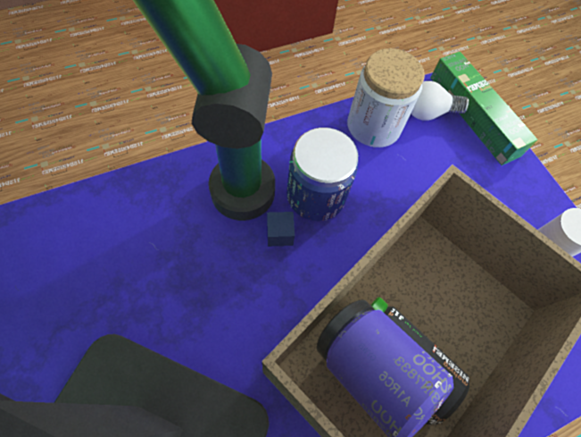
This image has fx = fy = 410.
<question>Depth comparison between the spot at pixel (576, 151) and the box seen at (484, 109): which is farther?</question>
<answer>The spot at pixel (576, 151)</answer>
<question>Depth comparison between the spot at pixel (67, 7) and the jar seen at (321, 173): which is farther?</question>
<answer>The spot at pixel (67, 7)</answer>
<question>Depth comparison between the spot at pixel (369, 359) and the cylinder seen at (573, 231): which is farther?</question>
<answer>The cylinder seen at (573, 231)</answer>
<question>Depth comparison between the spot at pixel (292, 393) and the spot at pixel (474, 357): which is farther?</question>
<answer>The spot at pixel (474, 357)</answer>
